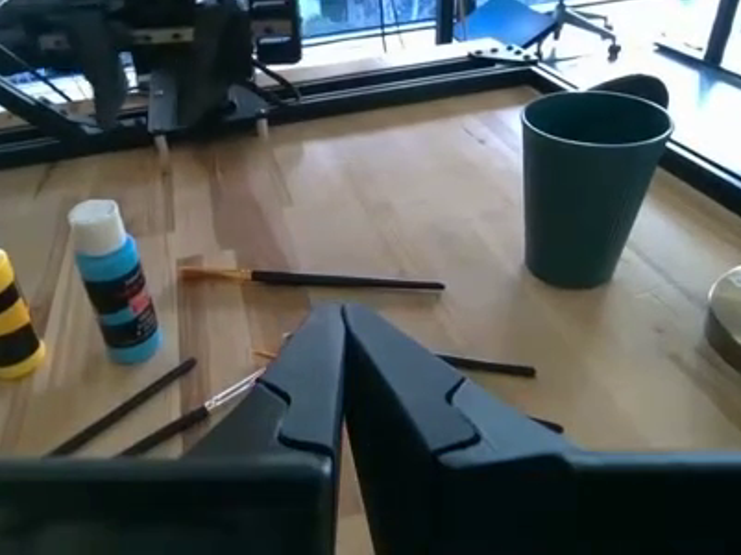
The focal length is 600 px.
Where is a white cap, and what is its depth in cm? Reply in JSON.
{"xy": [98, 228], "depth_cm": 31.5}
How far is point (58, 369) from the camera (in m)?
0.363
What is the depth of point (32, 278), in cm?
44.7
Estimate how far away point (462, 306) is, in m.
0.378
